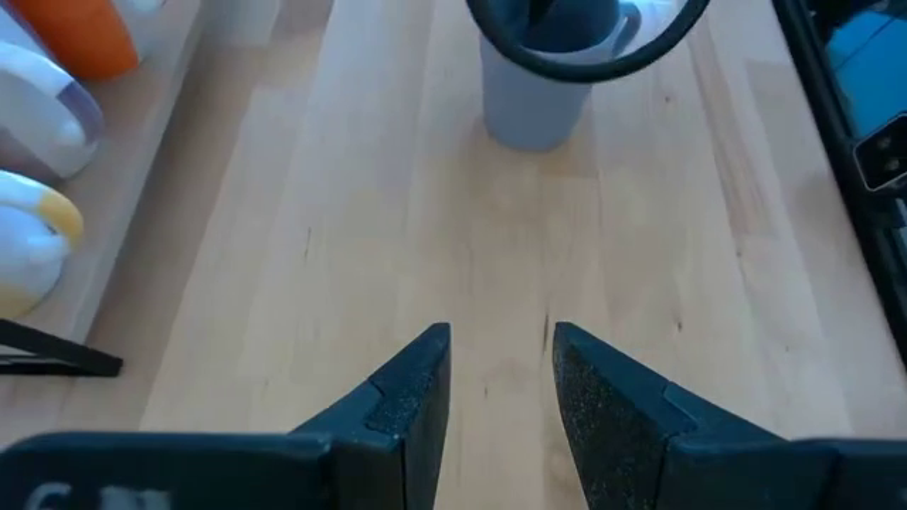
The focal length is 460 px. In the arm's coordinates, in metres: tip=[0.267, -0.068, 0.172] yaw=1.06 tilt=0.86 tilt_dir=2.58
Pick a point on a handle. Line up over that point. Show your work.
Handle: pixel (26, 196)
Where the gripper would land: (460, 444)
Error right in the image ≈ -0.193 m
Error up in the image ≈ 0.082 m
Image right, in the arm's axes = (cos(yaw), sin(yaw)) = (cos(1.06), sin(1.06)) = (0.489, 0.872)
Image up, in the arm's axes = (-sin(yaw), cos(yaw)) = (-0.872, 0.489)
Move = error right × image right + error up × image up = -0.193 × (0.489, 0.872) + 0.082 × (-0.872, 0.489) = (-0.166, -0.128) m
New position = tip + move = (0.267, -0.068) + (-0.166, -0.128) = (0.101, -0.196) m
Length of the move = √((-0.166)² + (-0.128)²) = 0.210 m
Lined up before the move (within 0.02 m)? 0.210 ≥ 0.02, so no
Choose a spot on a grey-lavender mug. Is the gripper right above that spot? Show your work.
Grey-lavender mug: pixel (533, 104)
Where the gripper would land: (460, 444)
Error right in the image ≈ 0.047 m
Error up in the image ≈ 0.210 m
Image right, in the arm's axes = (cos(yaw), sin(yaw)) = (cos(1.06), sin(1.06)) = (0.489, 0.872)
Image up, in the arm's axes = (-sin(yaw), cos(yaw)) = (-0.872, 0.489)
Move = error right × image right + error up × image up = 0.047 × (0.489, 0.872) + 0.210 × (-0.872, 0.489) = (-0.160, 0.144) m
New position = tip + move = (0.267, -0.068) + (-0.160, 0.144) = (0.107, 0.076) m
Length of the move = √((-0.160)² + 0.144²) = 0.215 m
Lined up (within 0.02 m)? 0.215 ≥ 0.02, so no
